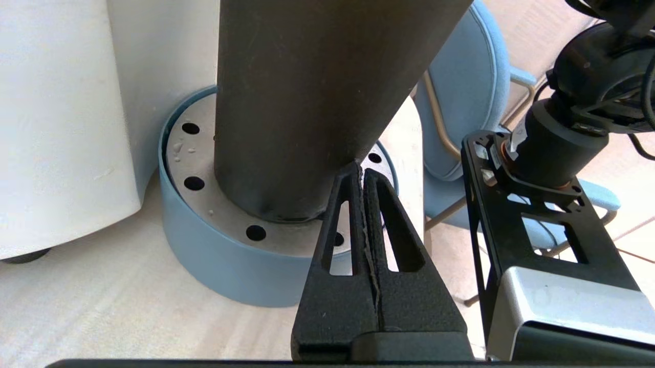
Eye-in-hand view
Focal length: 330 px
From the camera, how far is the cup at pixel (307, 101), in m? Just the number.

0.104

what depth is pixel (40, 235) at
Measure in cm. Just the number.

14.3

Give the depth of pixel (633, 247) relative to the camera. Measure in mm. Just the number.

1704

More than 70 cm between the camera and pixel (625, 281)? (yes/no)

no

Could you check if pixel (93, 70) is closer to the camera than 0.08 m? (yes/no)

no

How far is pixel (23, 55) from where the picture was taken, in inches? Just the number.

3.8

